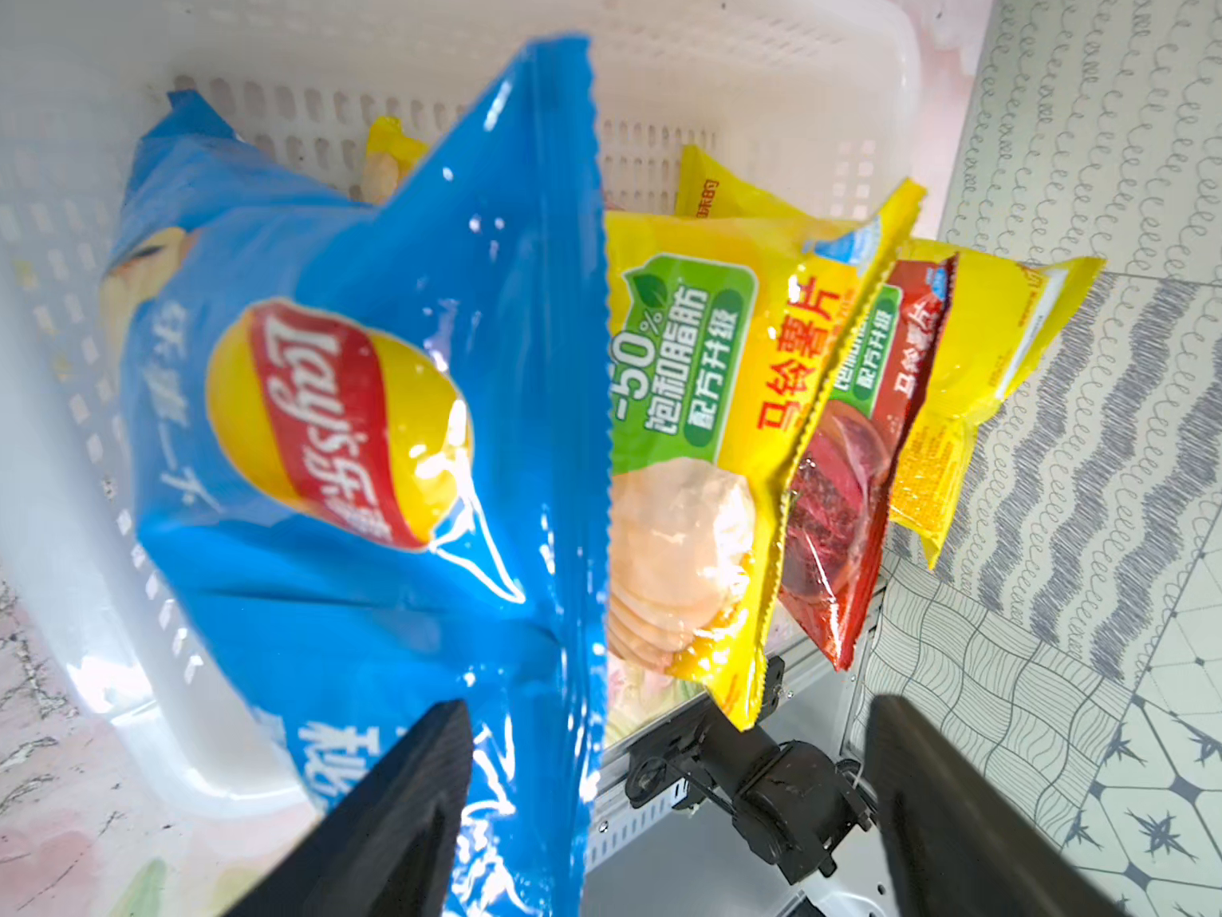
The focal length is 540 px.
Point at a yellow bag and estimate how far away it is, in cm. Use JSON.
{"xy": [1011, 303], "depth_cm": 25.5}
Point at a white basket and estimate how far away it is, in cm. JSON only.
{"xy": [755, 61], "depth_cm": 25.6}
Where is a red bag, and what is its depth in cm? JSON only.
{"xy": [846, 472], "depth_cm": 21.3}
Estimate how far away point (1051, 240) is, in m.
0.53
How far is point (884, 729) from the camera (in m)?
0.09
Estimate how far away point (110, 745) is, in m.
0.24
